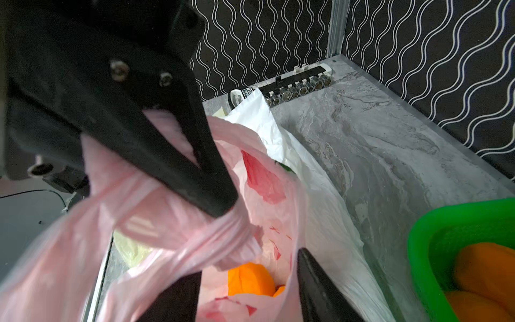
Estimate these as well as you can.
In the camera image, which side of the hand is the pink plastic bag located at 143,200 on: right or left?
left

so is the green perforated basket located at 451,227 within 0.34 m of the fingertips in a straight line or what? Reply YES or NO.
YES

Would a robot that picked up the green perforated basket located at 451,227 and carried it to the pink plastic bag located at 143,200 need to move it farther from the camera or closer to the camera?
closer

